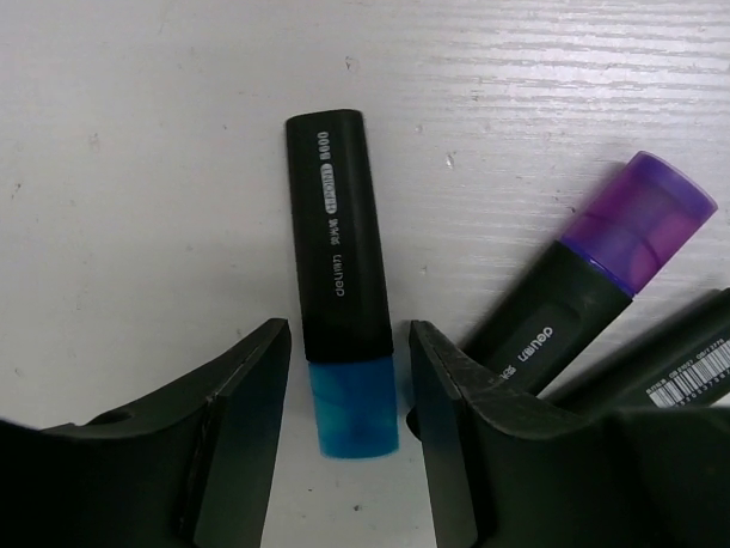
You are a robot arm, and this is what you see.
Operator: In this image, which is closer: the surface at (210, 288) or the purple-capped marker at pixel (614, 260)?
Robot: purple-capped marker at pixel (614, 260)
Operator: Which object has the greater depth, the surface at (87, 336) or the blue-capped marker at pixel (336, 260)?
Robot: surface at (87, 336)
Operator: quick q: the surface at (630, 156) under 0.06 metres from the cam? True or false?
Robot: false
